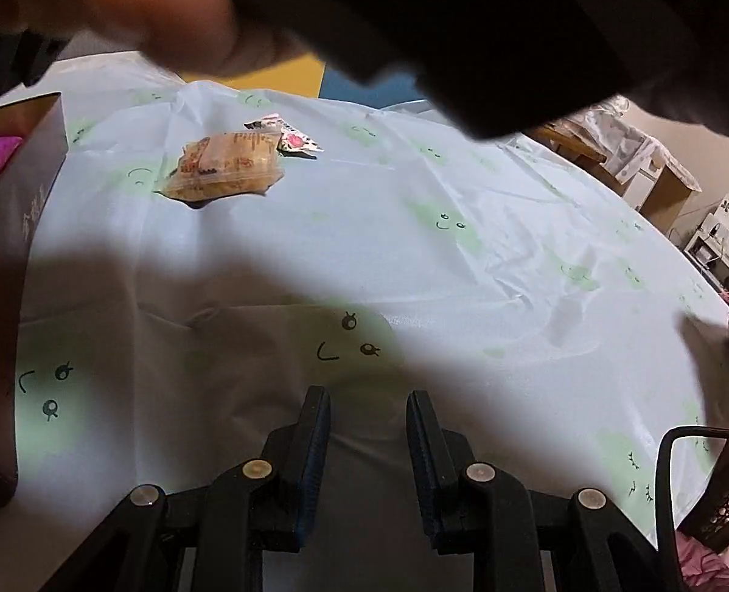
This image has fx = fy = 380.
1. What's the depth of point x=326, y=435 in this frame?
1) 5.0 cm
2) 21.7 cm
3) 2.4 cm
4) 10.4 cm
4) 10.4 cm
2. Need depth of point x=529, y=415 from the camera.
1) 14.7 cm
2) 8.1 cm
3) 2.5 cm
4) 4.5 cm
1) 14.7 cm
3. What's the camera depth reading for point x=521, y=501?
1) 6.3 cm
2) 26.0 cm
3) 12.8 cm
1) 6.3 cm
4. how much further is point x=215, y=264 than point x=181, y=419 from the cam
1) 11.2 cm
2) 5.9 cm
2) 5.9 cm
